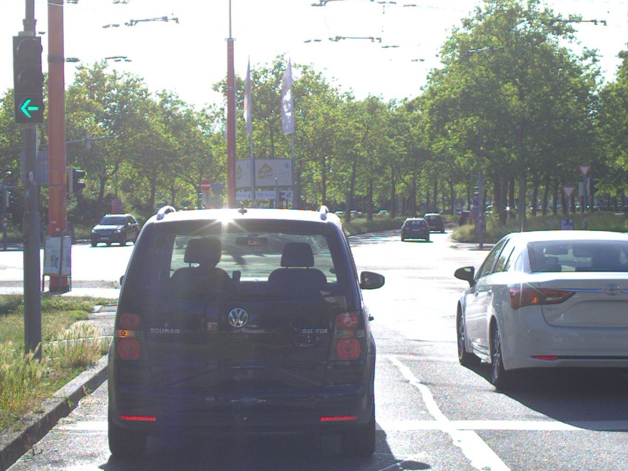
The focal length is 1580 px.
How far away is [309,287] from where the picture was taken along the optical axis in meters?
9.43

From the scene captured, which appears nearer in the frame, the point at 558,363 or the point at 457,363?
the point at 558,363

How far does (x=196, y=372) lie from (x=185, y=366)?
77mm

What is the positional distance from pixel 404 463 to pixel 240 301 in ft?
5.63

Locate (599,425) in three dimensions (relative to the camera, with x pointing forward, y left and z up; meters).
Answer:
(12.54, -2.25, -1.48)

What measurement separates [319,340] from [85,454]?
2.07 meters

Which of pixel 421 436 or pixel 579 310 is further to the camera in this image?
pixel 579 310

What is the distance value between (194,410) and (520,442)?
2.85m

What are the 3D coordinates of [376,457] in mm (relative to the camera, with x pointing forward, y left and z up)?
(9964, -392, -1384)

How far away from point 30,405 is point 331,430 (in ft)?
9.62

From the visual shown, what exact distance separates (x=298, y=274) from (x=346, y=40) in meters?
24.8

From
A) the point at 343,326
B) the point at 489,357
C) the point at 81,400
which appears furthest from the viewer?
the point at 489,357

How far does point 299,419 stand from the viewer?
9.31 metres

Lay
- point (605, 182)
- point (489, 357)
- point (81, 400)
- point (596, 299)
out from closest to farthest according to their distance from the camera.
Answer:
point (81, 400) → point (596, 299) → point (489, 357) → point (605, 182)

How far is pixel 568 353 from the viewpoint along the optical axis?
13379 millimetres

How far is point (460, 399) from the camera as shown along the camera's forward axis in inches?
548

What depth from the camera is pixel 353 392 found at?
9459 mm

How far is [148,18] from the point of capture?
98.2 feet

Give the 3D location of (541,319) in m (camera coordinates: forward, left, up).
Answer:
(13.54, -1.94, -0.71)

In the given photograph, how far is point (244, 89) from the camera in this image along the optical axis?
76.2m

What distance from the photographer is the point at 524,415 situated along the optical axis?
12.7 metres

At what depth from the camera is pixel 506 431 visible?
11.7 metres

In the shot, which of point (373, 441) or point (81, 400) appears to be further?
point (81, 400)
